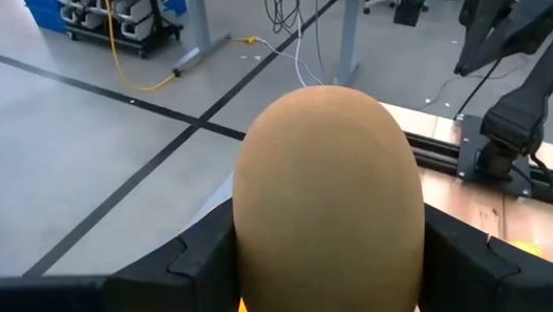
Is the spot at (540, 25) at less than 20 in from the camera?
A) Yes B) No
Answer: A) Yes
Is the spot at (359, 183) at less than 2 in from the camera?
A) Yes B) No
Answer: B) No
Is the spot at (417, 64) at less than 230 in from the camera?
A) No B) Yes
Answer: B) Yes
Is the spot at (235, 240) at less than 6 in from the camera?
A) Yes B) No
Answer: A) Yes
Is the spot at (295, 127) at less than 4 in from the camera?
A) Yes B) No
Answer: A) Yes
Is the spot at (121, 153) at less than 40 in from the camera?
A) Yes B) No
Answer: B) No
